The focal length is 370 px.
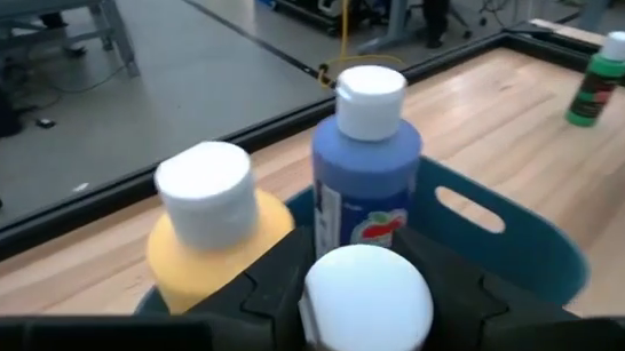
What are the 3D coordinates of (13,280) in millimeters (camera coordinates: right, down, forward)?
(-219, 77, 272)

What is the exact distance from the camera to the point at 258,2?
3.617 m

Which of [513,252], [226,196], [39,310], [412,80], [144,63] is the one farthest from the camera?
[144,63]

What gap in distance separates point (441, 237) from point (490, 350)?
8.37 inches

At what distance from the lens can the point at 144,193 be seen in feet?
1.096

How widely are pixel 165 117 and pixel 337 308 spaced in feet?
7.109

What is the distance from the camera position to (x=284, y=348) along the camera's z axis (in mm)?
71

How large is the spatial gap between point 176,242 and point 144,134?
6.566 feet

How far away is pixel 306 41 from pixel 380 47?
0.569 m

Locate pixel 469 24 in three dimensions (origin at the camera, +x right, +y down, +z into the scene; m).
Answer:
(1.275, -1.224, 2.977)

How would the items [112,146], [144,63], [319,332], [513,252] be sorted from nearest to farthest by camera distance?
1. [319,332]
2. [513,252]
3. [112,146]
4. [144,63]

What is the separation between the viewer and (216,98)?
86.83 inches

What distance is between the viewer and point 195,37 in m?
2.950

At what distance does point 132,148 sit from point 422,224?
72.77 inches

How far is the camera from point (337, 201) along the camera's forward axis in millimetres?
162

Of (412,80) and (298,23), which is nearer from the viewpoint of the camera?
(412,80)

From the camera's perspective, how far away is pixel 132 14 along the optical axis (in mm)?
3367

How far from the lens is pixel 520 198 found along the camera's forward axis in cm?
33.2

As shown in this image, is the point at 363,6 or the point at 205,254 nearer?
the point at 205,254

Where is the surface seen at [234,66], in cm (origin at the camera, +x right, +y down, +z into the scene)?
(-53.1, -73.7, 253.4)

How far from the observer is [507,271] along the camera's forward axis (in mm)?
226

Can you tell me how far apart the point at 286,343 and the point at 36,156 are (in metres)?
2.171
